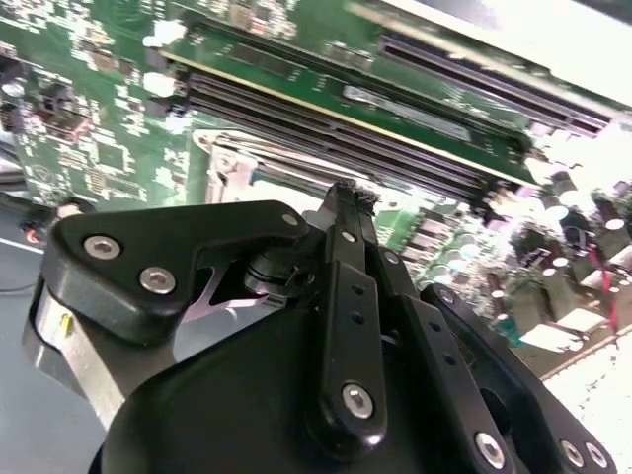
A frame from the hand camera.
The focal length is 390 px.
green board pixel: (90, 129)
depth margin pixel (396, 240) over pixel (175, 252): 127 mm
